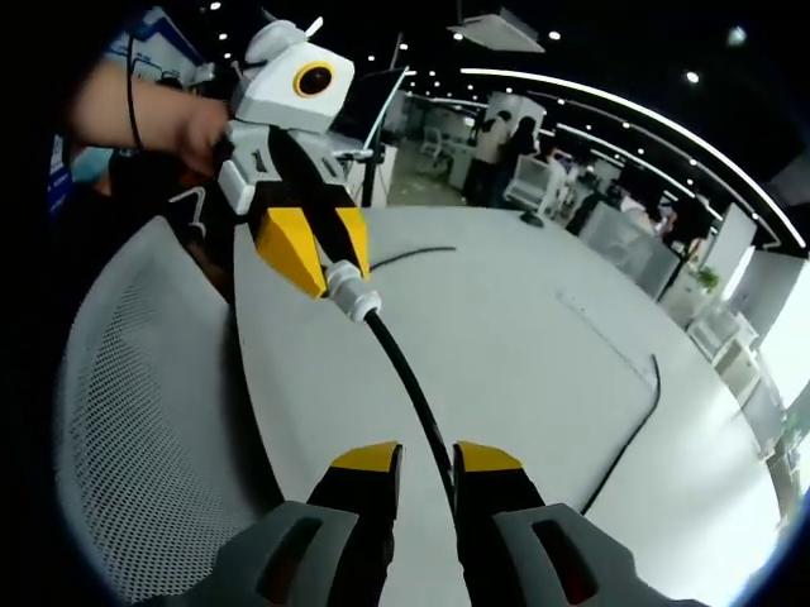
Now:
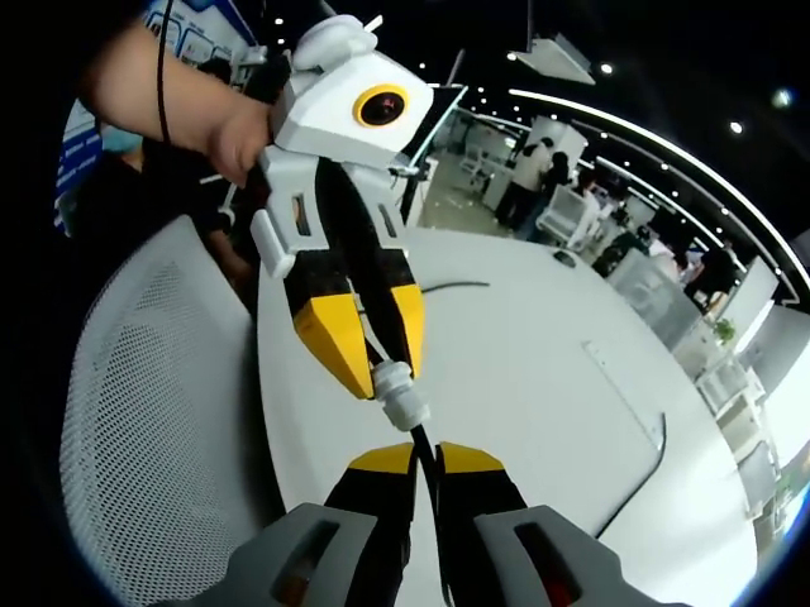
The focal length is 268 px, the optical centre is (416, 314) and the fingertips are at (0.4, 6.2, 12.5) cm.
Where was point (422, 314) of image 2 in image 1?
[365, 229]
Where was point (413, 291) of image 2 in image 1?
[355, 213]
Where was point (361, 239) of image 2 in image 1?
[307, 179]
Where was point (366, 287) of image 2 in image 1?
[314, 214]
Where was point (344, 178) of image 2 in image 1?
[291, 140]
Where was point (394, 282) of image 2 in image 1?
[337, 205]
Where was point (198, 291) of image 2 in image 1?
[178, 283]
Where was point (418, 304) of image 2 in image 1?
[361, 222]
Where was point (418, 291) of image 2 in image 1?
[360, 216]
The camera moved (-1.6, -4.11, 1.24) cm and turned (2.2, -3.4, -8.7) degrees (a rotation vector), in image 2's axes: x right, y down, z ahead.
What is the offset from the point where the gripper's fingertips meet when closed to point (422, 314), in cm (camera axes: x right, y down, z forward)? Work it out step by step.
Match in image 1: (365, 229)
Lens distortion: small
Corrected for the turn = (365, 229) rotated by (-2.2, 3.4, 8.7) degrees = (394, 235)
Shift in y = 235 - 314 = -79 px
Pixels from centre = 235 - 314 = -79 px
Depth = (focal length * move down - pixels from centre * move ahead) / shift = (268 * (-4.11) - (-79) * 1.24) / (-79) = (-1101.48 - (-97.96)) / (-79) = -1003.52 / (-79) = 12.7 cm
Right of the camera = (x - centre x) * depth / focal length = (422 - 416) * 12.7 / 268 = 0.3 cm
Down from the camera = (y - centre y) * depth / focal length = (314 - 314) * 12.7 / 268 = 0.0 cm
From the fingertips = (right, down, depth) - fingertips = (0.3, 0.0, 12.7) - (0.4, 6.2, 12.5) = (-0.1, -6.2, 0.2) cm
Between the fingers? no
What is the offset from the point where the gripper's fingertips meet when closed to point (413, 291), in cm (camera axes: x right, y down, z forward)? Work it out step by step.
Match in image 1: (355, 213)
Lens distortion: too large to triangulate
Estimated depth ~ 13.7 cm
Right of the camera = (x - centre x) * depth / focal length = (413 - 416) * 13.7 / 268 = -0.2 cm
Down from the camera = (y - centre y) * depth / focal length = (291 - 314) * 13.7 / 268 = -1.2 cm
From the fingertips = (right, down, depth) - fingertips = (-0.2, -1.2, 13.7) - (0.4, 6.2, 12.5) = (-0.6, -7.4, 1.2) cm
Between the fingers? no
